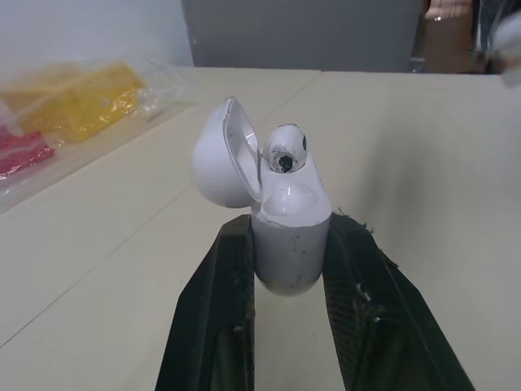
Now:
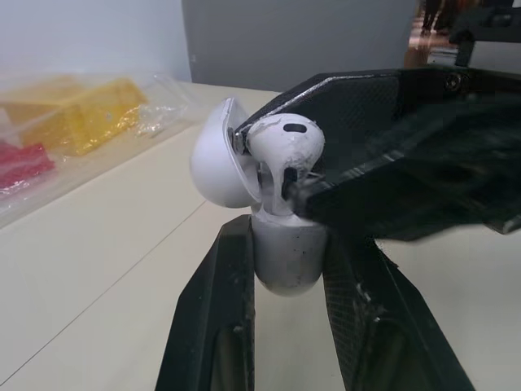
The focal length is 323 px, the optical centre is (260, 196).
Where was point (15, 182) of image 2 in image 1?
[12, 168]
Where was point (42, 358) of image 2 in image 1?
[29, 330]
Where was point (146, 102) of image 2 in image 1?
[140, 85]
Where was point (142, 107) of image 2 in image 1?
[137, 90]
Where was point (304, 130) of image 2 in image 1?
moved
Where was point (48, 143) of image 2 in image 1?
[44, 129]
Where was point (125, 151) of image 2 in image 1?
[121, 135]
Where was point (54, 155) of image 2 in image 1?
[50, 140]
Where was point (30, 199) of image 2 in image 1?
[27, 184]
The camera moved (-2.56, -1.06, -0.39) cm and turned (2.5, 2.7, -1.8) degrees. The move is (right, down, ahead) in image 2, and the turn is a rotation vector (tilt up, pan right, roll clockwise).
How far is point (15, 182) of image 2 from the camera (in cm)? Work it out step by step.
Same point in image 1: (12, 168)
Lens distortion: small
With the camera's turn undone = (12, 168) rotated by (-2.5, -2.7, 1.8) degrees = (-11, 173)
Shift in x = -11 − 15 = -26 px
Pixels from centre = -11 − 260 = -271 px
Depth = (focal length × move right − pixels from centre × move ahead) ÷ shift = (323 × (-2.56) − (-271) × (-0.39)) ÷ (-26) = (-826.88 − 105.69) ÷ (-26) = -932.57 ÷ (-26) = 35.9 cm
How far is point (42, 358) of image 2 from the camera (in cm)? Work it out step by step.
Same point in image 1: (29, 330)
Lens distortion: small
With the camera's turn undone = (29, 330) rotated by (-2.5, -2.7, 1.8) degrees = (-4, 344)
Shift in x = -4 − 42 = -46 px
Pixels from centre = -4 − 260 = -264 px
Depth = (focal length × move right − pixels from centre × move ahead) ÷ shift = (323 × (-2.56) − (-264) × (-0.39)) ÷ (-46) = (-826.88 − 102.96) ÷ (-46) = -929.84 ÷ (-46) = 20.2 cm
